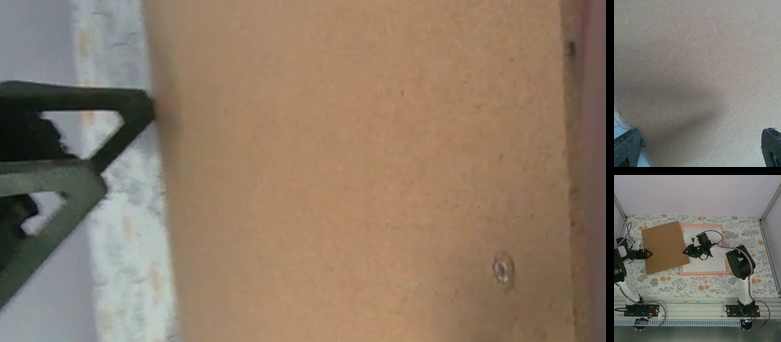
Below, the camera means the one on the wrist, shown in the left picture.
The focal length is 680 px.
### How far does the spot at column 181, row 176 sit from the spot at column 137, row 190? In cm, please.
About 9cm, straight-line.

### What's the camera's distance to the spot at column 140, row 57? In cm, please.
Depth: 38cm.

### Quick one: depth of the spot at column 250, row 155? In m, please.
The camera is 0.24m from the spot at column 250, row 155.

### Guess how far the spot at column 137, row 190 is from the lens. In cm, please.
Close to 42cm.

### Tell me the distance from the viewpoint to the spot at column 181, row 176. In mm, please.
Maybe 334mm.

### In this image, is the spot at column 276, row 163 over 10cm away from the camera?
yes

